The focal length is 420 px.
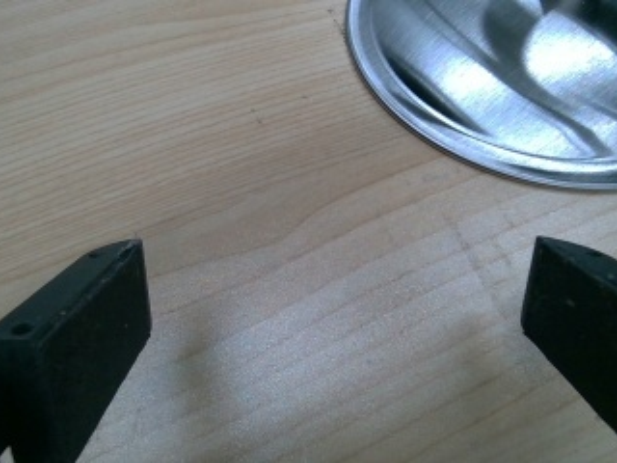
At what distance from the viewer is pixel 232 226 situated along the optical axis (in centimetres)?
13.0

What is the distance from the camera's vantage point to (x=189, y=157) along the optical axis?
5.57 inches

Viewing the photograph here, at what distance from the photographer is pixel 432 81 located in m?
0.144

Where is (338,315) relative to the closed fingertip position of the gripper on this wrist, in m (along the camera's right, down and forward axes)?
(0.004, 0.016, 0.003)

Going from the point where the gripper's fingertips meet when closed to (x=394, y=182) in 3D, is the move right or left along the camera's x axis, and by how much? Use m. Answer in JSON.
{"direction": "right", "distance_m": 0.023}

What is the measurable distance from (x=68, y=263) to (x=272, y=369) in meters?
0.072

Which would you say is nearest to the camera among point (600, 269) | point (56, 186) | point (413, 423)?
point (600, 269)

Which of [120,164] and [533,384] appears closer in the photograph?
[533,384]

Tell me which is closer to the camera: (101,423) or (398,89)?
(101,423)

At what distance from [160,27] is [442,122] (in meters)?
0.119

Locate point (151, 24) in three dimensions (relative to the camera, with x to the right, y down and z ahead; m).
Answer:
(-0.065, -0.086, 0.170)

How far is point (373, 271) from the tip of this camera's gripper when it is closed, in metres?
0.017

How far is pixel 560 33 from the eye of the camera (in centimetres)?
15.0

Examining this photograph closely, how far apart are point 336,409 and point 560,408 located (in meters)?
0.055

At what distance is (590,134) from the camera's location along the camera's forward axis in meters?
0.135

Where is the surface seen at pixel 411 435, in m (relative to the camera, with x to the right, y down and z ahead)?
(0.025, 0.050, 0.103)

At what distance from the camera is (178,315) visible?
4.66 inches

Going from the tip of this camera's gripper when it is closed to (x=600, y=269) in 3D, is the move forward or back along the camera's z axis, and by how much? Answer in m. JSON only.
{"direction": "back", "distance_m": 0.036}

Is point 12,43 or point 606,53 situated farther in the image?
point 12,43

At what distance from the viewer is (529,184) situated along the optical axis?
132 millimetres

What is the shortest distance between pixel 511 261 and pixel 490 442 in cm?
4.9

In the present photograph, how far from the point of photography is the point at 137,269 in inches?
3.38

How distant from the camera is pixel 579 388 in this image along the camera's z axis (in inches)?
3.20

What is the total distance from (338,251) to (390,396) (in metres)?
0.042

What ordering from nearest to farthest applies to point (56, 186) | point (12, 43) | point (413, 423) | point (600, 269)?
point (600, 269) → point (413, 423) → point (56, 186) → point (12, 43)

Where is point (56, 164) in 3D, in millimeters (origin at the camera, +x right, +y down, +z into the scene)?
(-88, -23, 142)

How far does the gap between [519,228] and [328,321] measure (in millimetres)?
63
